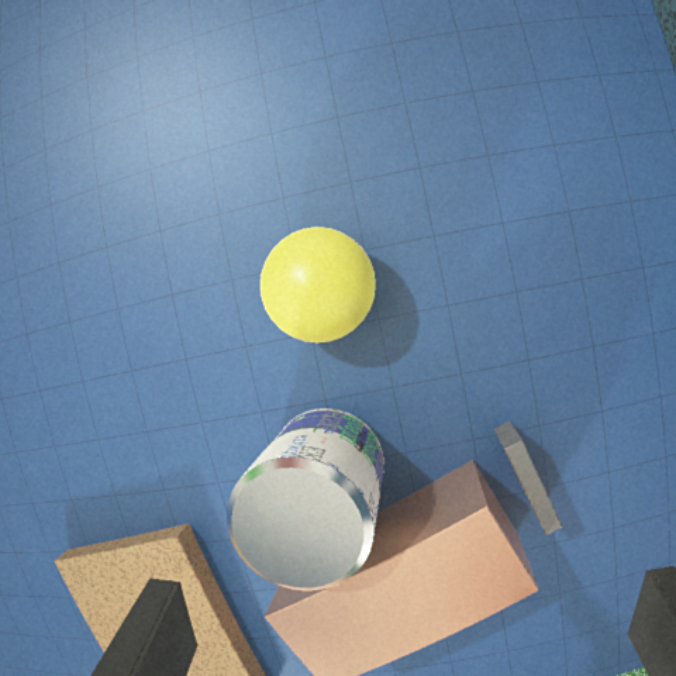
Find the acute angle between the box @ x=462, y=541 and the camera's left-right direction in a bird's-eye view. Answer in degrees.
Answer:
32
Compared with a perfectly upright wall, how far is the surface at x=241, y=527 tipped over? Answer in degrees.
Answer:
90
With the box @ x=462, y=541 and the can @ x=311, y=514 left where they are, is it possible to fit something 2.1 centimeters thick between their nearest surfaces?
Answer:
No
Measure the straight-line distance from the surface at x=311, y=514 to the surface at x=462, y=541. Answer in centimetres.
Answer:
8.6
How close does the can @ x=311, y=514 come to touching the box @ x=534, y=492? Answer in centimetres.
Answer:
7.4
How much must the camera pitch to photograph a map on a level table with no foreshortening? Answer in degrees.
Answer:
10
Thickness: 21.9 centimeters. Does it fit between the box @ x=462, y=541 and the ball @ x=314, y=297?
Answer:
No
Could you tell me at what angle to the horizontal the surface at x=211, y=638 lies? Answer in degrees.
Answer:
0
